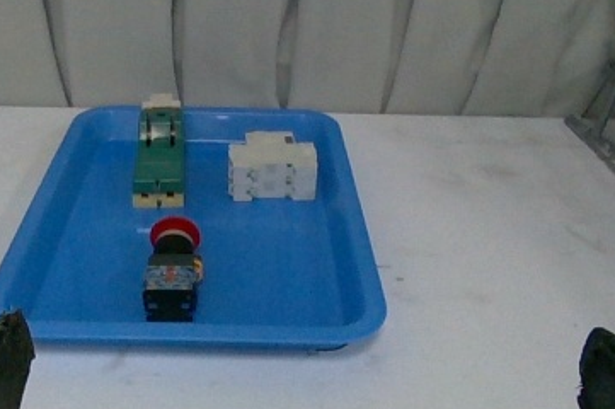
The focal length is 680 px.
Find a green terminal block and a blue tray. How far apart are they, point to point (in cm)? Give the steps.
Green terminal block: at (159, 159), depth ≈ 61.5 cm
Blue tray: at (292, 280), depth ≈ 51.5 cm
Offset in the image plane ≈ 14.6 cm
Depth offset = 61.5 - 51.5 = 10.0 cm
Total distance = √(offset in the image plane² + depth offset²) = √(14.6² + 10.0²) = 17.7 cm
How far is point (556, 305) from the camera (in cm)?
49.7
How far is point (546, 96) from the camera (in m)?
0.725
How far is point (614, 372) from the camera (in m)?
0.091
